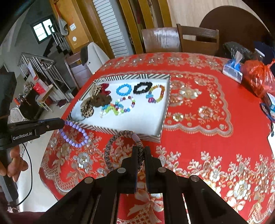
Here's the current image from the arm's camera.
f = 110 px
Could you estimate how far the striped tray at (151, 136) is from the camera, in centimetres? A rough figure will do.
Its depth is about 21 cm.

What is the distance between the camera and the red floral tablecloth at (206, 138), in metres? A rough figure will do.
Roughly 0.21 m from the viewpoint.

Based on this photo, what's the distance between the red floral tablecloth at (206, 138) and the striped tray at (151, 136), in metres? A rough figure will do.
I'd say 0.13 m.

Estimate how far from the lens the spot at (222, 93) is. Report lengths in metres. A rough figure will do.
0.27 m, roughly.

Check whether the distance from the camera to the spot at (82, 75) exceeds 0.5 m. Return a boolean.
true

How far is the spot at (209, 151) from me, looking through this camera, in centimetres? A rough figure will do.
19 cm, roughly.

